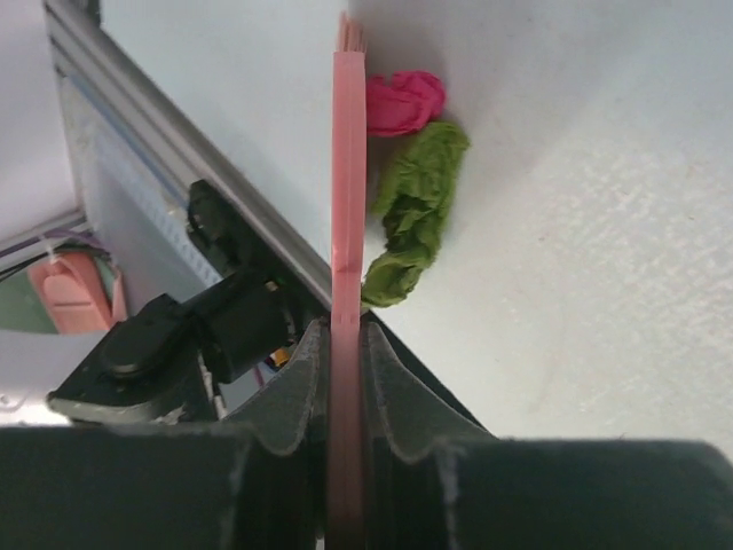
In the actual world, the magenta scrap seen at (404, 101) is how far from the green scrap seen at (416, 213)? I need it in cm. 5 cm.
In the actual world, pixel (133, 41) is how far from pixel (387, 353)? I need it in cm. 33 cm.
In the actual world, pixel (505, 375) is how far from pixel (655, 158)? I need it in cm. 13 cm.
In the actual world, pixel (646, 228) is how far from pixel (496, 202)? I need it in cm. 6 cm.
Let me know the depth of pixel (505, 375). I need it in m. 0.25 m.
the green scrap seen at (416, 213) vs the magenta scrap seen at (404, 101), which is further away The green scrap.
